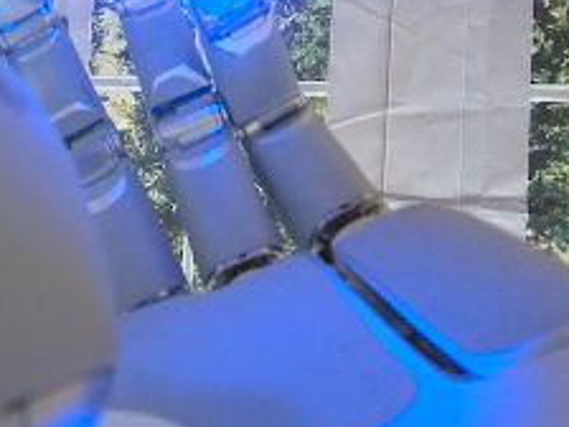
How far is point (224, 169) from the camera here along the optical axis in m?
0.14

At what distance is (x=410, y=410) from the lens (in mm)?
68

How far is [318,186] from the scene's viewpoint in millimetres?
131

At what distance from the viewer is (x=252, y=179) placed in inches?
5.46

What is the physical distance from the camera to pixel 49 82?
0.14 metres

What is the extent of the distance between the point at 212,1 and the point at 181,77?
0.02m

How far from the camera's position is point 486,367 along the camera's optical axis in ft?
0.23

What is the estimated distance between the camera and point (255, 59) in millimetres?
144

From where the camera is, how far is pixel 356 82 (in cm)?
50.6

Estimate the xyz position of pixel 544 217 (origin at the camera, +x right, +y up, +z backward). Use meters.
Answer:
(0.187, 0.001, -0.497)

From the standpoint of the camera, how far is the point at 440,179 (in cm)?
50.2

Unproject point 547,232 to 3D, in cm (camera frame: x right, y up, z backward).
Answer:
(18.8, -1.0, -49.7)

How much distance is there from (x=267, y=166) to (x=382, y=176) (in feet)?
1.24

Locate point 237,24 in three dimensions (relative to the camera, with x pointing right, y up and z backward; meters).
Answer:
(-0.012, 0.045, -0.144)

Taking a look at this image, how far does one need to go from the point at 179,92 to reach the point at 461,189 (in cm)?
39.1
